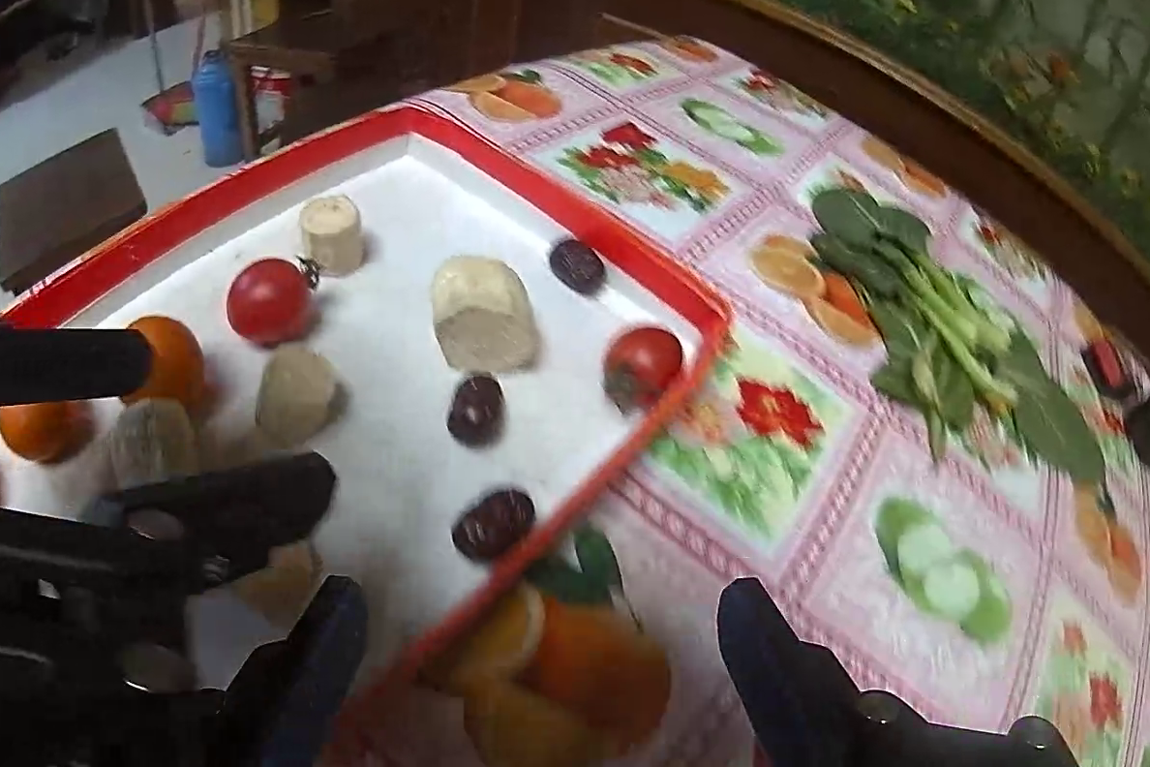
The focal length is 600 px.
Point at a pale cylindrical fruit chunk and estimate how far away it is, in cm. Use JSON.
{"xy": [484, 326], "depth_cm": 20.1}
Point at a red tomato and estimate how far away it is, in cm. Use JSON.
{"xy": [640, 357], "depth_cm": 20.4}
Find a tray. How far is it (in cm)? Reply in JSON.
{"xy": [436, 192], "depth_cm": 27.7}
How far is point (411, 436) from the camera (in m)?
0.200
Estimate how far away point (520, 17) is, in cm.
113.0
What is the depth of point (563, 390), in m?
0.221
